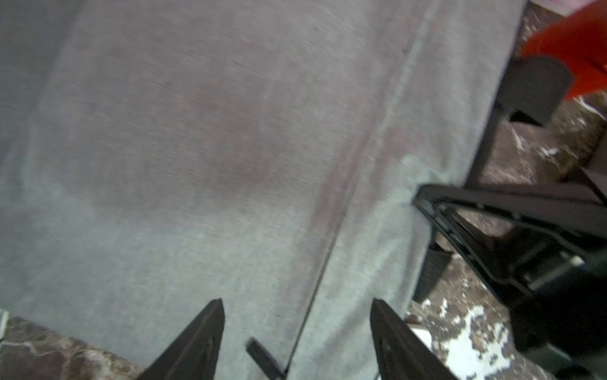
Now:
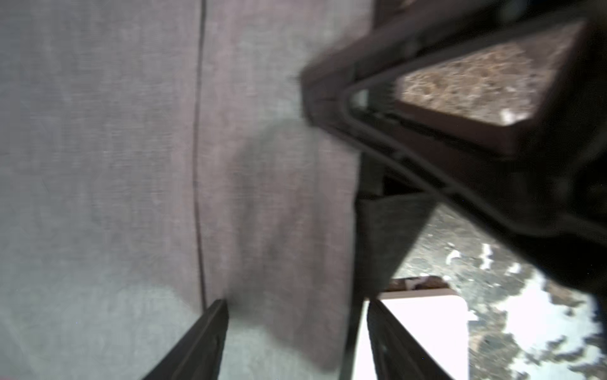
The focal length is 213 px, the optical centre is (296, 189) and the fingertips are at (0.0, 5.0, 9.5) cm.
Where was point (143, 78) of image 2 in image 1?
[316, 139]
